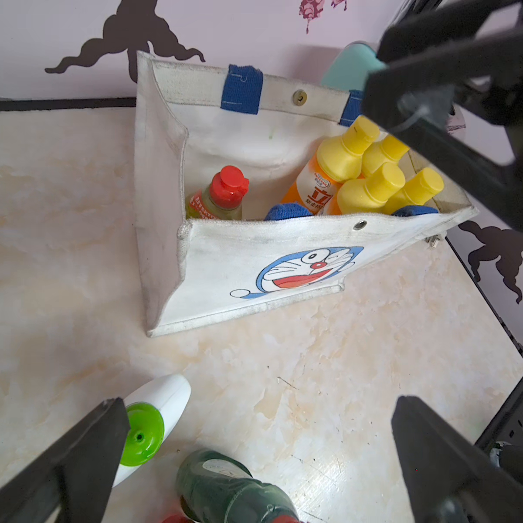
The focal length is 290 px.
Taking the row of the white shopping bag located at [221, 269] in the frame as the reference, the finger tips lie below it.
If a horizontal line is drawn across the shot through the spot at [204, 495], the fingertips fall above it.
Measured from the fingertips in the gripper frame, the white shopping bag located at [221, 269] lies 3.0 cm left, 3.6 cm down and 15.0 cm forward.
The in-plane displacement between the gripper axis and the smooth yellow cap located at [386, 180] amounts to 12.0 cm right and 2.0 cm up.
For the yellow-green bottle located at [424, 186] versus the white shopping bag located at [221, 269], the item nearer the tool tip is the white shopping bag.
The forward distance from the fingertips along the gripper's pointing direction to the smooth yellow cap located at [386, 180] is 20.7 cm.
